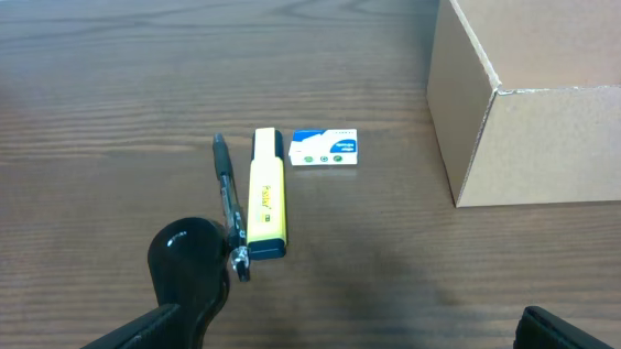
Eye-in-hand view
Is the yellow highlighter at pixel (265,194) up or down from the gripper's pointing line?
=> down
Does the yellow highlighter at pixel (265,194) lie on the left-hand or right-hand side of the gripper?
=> left
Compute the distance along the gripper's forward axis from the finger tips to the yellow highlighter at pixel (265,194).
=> about 156 millimeters
